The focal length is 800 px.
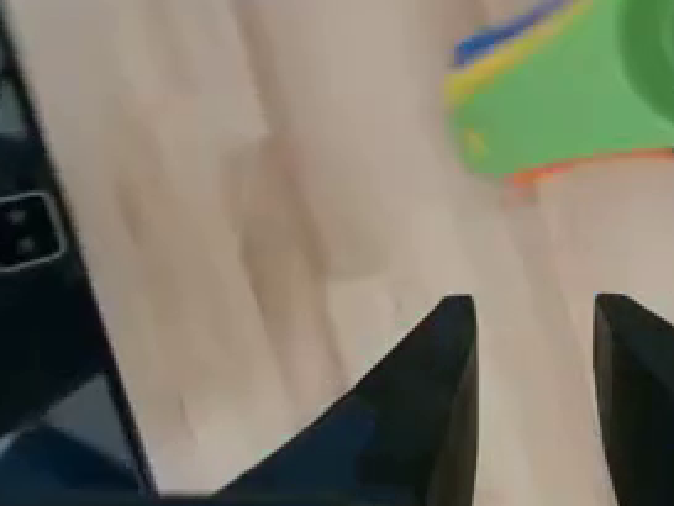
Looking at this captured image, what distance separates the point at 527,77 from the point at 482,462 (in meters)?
0.207

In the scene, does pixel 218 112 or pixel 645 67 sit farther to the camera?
pixel 218 112

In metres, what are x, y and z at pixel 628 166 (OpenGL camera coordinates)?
(0.110, 0.032, -0.290)

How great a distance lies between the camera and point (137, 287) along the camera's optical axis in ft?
1.698

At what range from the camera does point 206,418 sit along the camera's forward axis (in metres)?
0.510

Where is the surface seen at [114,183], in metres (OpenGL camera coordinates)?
(-0.129, 0.042, -0.502)

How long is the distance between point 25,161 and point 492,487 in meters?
0.354

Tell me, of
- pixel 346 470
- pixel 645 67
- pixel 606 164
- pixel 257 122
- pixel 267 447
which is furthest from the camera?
pixel 267 447

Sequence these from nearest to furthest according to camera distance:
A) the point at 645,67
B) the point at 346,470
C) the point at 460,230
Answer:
the point at 346,470 → the point at 645,67 → the point at 460,230

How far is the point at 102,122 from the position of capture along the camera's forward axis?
493 mm

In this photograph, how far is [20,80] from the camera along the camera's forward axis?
0.536 metres

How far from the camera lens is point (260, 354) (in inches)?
18.08

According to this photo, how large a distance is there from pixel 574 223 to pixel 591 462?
0.107 metres

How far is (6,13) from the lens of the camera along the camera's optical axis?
0.526 metres

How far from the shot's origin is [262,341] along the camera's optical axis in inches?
17.91

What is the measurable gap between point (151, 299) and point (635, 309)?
44.2 centimetres

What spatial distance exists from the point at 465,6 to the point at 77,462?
1245mm

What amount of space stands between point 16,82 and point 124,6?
5.05 inches

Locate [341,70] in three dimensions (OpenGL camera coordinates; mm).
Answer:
(3, 84, -366)

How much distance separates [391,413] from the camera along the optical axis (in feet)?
0.236

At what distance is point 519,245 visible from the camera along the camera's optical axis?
33.2 centimetres

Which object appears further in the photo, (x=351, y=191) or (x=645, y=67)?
(x=351, y=191)

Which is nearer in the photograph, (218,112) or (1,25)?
(218,112)
